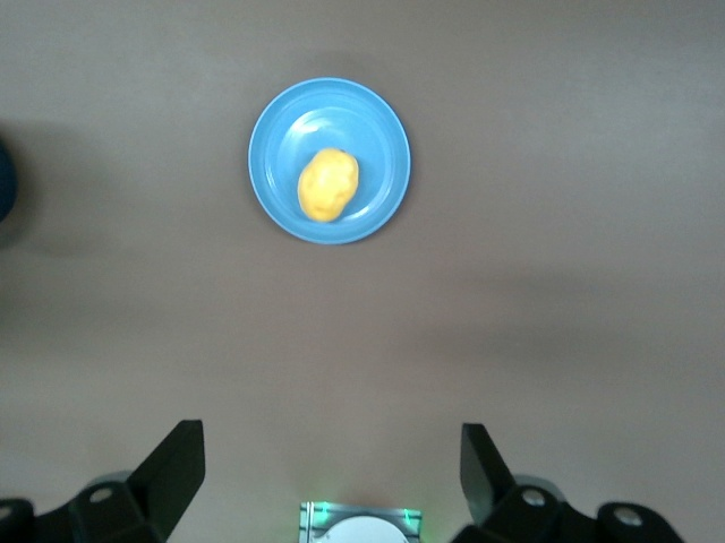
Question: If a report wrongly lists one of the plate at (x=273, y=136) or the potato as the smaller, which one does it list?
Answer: the plate

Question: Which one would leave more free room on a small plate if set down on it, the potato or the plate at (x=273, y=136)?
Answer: the potato

